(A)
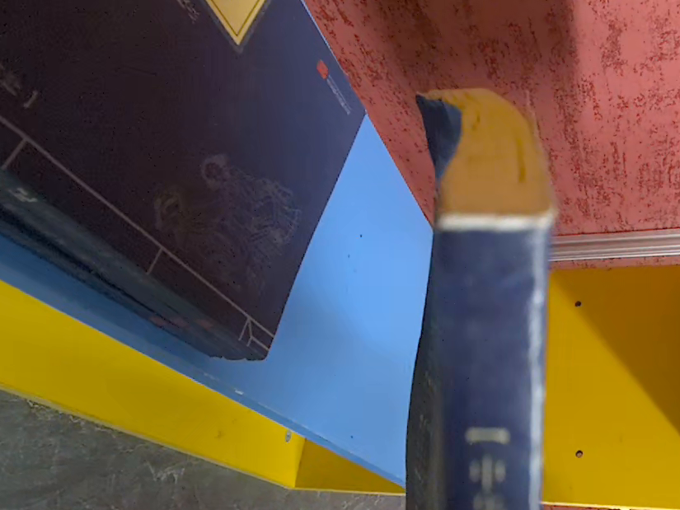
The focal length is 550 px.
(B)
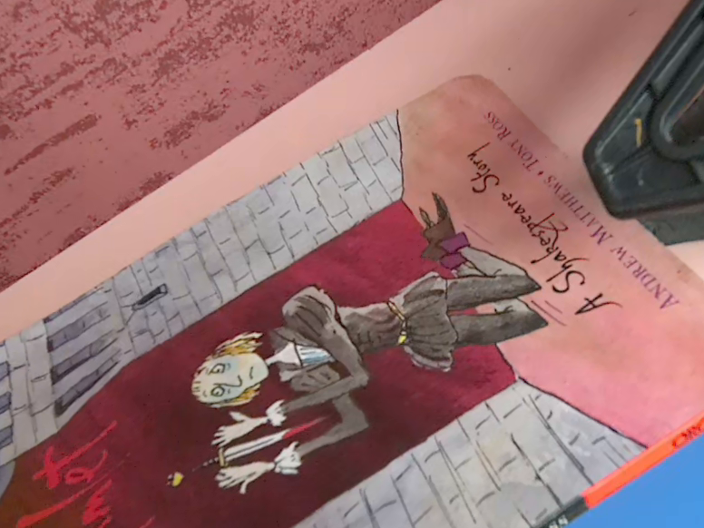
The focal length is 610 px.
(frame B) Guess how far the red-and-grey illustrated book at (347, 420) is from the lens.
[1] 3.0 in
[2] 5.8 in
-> 2
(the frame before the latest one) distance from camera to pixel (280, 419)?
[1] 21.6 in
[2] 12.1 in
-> 2
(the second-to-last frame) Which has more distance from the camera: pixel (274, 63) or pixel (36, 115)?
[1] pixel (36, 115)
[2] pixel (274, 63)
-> 2
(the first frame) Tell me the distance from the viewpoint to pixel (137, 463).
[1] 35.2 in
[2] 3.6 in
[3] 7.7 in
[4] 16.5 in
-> 4
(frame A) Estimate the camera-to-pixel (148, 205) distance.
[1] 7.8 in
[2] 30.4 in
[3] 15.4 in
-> 1
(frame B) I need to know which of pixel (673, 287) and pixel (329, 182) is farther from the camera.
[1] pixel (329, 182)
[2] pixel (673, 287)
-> 1
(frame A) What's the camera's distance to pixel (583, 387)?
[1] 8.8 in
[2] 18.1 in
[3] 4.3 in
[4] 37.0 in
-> 2
